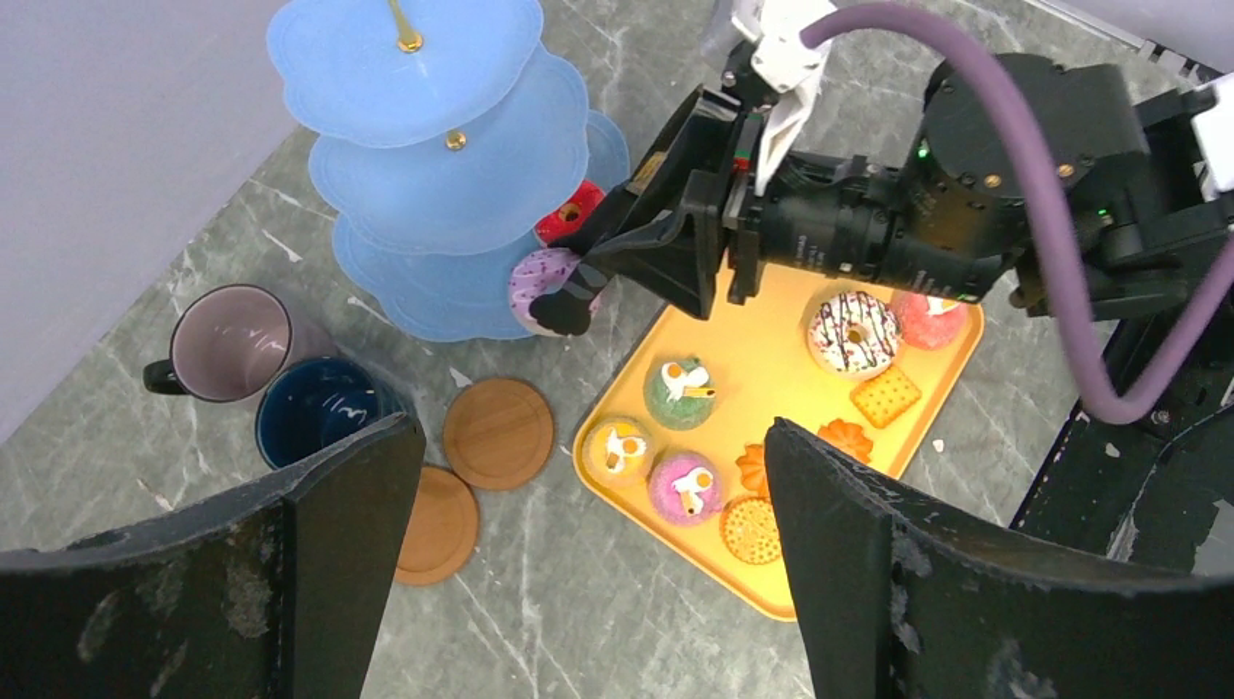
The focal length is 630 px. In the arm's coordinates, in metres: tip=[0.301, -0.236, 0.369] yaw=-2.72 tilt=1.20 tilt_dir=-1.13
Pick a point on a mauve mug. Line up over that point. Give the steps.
Mauve mug: pixel (242, 335)
Where the gripper would land: (627, 517)
Gap right in the picture ≈ -0.303 m
Gap up in the picture ≈ 0.131 m
Picture right, in the arm's axes = (cos(yaw), sin(yaw)) = (cos(-2.72), sin(-2.72)) = (-0.912, -0.409)
Picture up, in the arm's axes = (-sin(yaw), cos(yaw)) = (0.409, -0.912)
Move = gap right × picture right + gap up × picture up = -0.303 × (-0.912, -0.409) + 0.131 × (0.409, -0.912) = (0.330, 0.004) m
Target = tip + move = (0.301, -0.236) + (0.330, 0.004) = (0.631, -0.232) m
Length of the move = √(0.330² + 0.004²) = 0.330 m
Lined up before moving (within 0.02 m)? 0.330 ≥ 0.02, so no
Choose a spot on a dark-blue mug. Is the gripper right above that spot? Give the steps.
Dark-blue mug: pixel (328, 399)
Where the gripper would land: (627, 517)
Gap right in the picture ≈ -0.231 m
Gap up in the picture ≈ 0.083 m
Picture right, in the arm's axes = (cos(yaw), sin(yaw)) = (cos(-2.72), sin(-2.72)) = (-0.912, -0.409)
Picture up, in the arm's axes = (-sin(yaw), cos(yaw)) = (0.409, -0.912)
Move = gap right × picture right + gap up × picture up = -0.231 × (-0.912, -0.409) + 0.083 × (0.409, -0.912) = (0.245, 0.019) m
Target = tip + move = (0.301, -0.236) + (0.245, 0.019) = (0.546, -0.217) m
Length of the move = √(0.245² + 0.019²) = 0.246 m
Lined up (within 0.02 m)? 0.246 ≥ 0.02, so no
